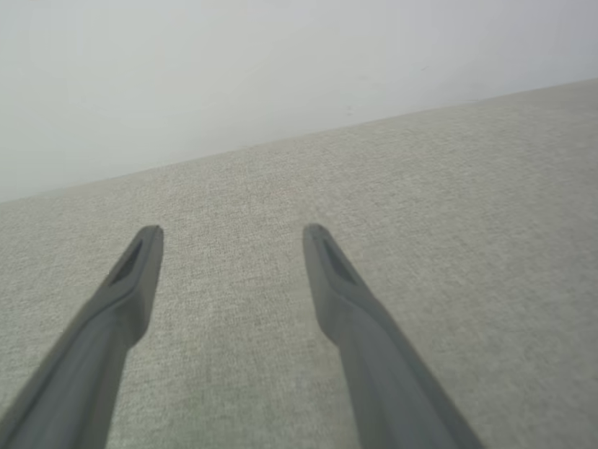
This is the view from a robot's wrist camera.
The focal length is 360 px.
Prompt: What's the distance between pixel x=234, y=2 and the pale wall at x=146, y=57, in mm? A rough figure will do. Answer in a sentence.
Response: It's about 131 mm.

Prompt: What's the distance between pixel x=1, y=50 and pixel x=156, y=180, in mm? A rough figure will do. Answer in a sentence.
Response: It's about 311 mm.

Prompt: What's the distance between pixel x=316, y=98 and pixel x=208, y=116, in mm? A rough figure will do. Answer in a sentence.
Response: It's about 159 mm.

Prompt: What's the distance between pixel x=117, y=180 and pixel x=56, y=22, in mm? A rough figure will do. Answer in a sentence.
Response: It's about 249 mm.

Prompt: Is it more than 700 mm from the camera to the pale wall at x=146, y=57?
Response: nope

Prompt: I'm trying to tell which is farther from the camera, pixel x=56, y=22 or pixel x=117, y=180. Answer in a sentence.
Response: My answer is pixel x=56, y=22.

